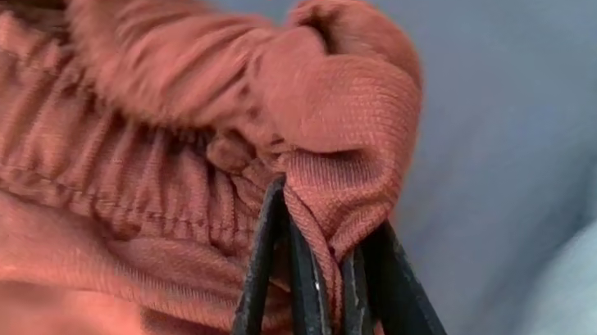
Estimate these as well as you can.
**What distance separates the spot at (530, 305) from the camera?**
21.7 cm

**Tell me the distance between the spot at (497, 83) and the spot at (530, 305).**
9.6 cm

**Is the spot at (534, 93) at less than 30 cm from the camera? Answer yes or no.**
yes

